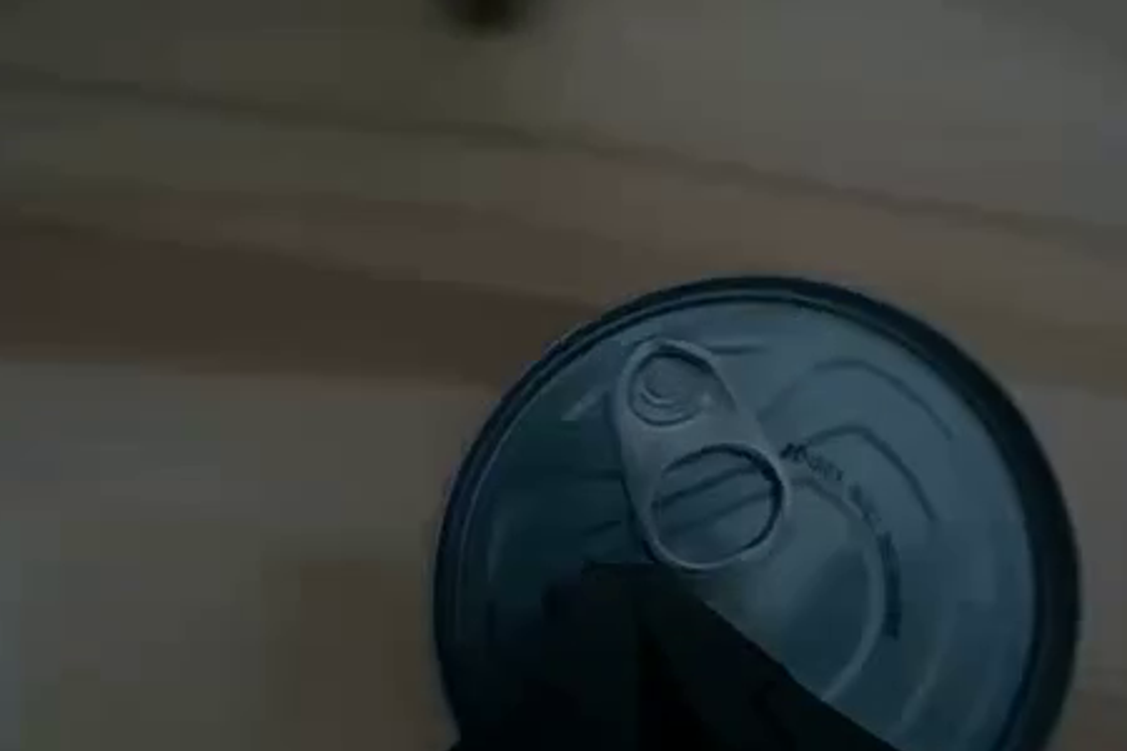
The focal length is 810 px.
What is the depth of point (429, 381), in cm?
13.7
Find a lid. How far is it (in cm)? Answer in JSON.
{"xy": [755, 436], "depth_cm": 13.3}
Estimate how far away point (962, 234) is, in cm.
13.7
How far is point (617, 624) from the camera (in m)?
0.083
